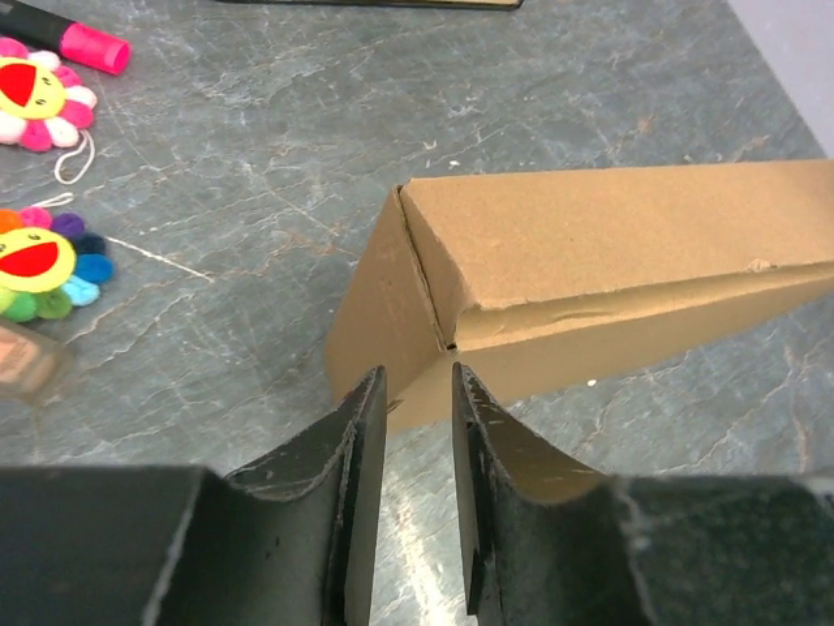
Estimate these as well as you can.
Prompt: Seen from the wrist camera, if the arm fetches the marker near column 42, row 29 and brings it back to the gripper's starting point, is the trip back a move to the left?
Response: no

Prompt: In the picture, is moving to the marker near column 42, row 29 from the centre a move towards or away from the left edge?
Response: towards

Prompt: To move the box near column 551, row 279 away from the middle of the image, do I slide it right or left?
Response: right

Prompt: If the box near column 551, row 279 were pushed to the right in the image, would it end up nearer the photo's centre?
Response: no

